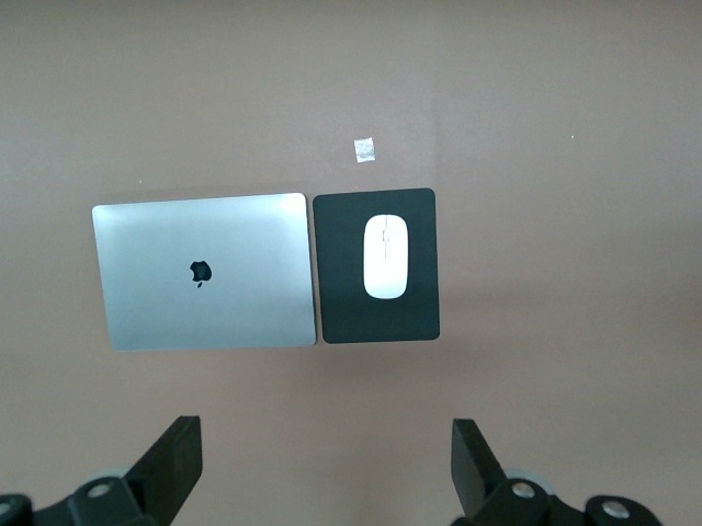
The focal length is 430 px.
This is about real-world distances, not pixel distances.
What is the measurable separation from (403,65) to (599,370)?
485mm

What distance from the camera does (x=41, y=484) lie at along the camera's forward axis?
67.3cm

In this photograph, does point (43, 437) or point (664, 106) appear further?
point (43, 437)

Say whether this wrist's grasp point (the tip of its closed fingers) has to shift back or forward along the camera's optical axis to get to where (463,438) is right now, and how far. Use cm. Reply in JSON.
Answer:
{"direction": "back", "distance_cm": 3.1}

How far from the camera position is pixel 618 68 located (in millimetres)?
517

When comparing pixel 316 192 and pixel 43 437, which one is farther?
pixel 43 437

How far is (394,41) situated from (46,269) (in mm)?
582

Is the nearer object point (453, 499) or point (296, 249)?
point (296, 249)

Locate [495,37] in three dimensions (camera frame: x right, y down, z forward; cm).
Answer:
(17.4, -28.5, 52.2)

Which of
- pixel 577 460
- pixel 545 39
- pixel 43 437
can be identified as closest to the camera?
pixel 545 39

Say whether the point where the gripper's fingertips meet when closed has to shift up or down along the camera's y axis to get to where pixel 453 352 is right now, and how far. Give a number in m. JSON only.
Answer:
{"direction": "down", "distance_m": 0.055}

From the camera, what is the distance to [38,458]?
0.666 metres

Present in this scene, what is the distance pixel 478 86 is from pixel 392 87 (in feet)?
0.357

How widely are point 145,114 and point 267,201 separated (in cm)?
20.4

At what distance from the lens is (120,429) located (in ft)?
2.121

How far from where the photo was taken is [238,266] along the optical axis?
581 mm

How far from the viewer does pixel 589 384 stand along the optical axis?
0.581 metres

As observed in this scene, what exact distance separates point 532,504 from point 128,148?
634 mm

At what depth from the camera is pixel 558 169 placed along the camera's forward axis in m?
0.541

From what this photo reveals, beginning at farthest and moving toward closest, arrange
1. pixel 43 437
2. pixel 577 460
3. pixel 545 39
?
pixel 43 437 → pixel 577 460 → pixel 545 39

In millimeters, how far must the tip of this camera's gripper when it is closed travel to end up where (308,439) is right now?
502

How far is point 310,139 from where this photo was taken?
1.831 ft

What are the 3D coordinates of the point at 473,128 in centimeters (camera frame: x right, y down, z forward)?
(15.2, -17.8, 54.1)

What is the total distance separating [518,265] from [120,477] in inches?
21.05

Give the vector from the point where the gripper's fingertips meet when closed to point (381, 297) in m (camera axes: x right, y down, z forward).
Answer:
(0.047, -0.022, 0.418)

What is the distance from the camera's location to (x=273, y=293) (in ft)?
1.916

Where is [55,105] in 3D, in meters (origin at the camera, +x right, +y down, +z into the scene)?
(-0.409, -0.222, 0.577)
